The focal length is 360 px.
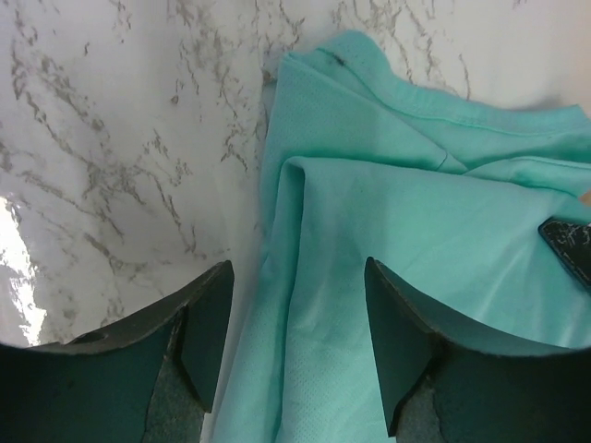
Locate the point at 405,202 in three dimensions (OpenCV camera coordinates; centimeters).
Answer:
(4.7, -0.9, 16.2)

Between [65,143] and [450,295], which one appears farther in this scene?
[450,295]

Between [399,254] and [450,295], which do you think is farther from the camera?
[450,295]

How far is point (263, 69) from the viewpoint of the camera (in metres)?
0.140

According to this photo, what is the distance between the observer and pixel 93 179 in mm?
124

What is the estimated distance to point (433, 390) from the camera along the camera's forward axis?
7.1 centimetres

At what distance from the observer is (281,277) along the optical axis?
0.484 ft

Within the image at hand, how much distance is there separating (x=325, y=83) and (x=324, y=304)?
8.8 centimetres

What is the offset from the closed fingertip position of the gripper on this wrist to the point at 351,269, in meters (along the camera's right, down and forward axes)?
(0.023, 0.001, 0.005)

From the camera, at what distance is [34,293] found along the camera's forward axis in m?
0.124

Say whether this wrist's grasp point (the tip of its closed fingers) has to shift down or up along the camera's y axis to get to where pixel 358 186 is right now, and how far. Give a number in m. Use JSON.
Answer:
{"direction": "up", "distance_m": 0.033}

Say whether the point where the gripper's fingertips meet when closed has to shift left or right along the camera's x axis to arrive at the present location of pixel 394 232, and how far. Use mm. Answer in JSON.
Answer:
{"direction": "right", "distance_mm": 44}

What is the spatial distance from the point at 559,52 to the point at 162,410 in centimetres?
27.6

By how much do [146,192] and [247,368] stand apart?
0.268 ft

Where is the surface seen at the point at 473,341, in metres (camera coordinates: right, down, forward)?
(0.032, 0.022, 0.067)

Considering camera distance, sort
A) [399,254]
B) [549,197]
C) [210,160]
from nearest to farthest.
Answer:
[210,160] < [399,254] < [549,197]

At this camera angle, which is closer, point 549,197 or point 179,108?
point 179,108

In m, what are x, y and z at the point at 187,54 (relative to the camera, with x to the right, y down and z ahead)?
(-0.040, -0.059, 0.127)

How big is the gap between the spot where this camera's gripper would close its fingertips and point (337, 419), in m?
0.072

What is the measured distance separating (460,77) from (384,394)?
16.0 centimetres

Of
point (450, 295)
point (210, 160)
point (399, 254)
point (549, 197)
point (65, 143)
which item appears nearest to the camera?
point (65, 143)

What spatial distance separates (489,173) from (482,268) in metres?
0.053

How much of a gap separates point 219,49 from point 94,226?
0.256ft

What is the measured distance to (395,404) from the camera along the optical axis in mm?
99

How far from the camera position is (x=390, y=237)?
0.162 meters

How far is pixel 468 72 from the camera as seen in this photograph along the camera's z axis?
18.9 cm

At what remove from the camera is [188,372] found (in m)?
0.091
